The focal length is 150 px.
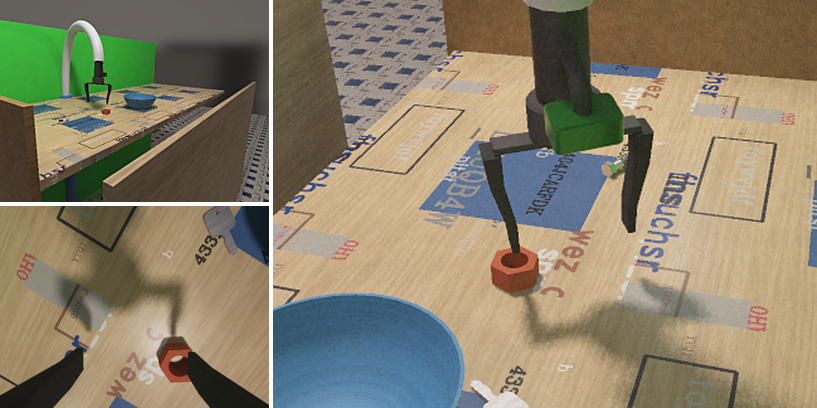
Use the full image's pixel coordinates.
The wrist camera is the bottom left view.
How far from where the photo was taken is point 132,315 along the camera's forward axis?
0.593 feet

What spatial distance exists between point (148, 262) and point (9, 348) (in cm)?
21.2

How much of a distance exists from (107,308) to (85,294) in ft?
0.105

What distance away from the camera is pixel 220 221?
0.517 feet

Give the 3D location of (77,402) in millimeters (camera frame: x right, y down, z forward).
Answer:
(-77, 129, 201)

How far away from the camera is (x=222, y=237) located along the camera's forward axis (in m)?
0.163

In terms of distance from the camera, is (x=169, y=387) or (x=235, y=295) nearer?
(x=235, y=295)

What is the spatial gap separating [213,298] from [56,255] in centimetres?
19.1

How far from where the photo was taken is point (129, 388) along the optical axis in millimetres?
194

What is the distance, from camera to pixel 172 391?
0.629 ft

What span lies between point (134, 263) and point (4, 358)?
0.697 ft

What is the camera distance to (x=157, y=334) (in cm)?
18.2

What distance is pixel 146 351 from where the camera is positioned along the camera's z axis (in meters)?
0.186

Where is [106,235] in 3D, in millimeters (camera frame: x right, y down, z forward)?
(-32, -82, 170)

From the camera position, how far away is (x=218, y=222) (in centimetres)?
15.8

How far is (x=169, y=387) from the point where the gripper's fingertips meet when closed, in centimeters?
9.0

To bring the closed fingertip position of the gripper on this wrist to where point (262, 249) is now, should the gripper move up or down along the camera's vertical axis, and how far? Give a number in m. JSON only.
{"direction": "up", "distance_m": 0.112}

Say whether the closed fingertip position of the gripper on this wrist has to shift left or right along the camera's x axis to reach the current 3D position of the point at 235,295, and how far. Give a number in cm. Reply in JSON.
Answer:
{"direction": "right", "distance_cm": 11.6}

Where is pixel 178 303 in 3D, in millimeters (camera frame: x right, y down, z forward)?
(52, -4, 176)

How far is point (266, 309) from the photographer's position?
171mm

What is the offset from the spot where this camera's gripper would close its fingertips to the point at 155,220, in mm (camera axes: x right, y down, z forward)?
(22, -145, 29)

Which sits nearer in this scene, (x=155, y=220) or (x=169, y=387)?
(x=155, y=220)

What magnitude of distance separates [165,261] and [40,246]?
0.147 meters

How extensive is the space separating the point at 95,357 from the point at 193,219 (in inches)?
7.83
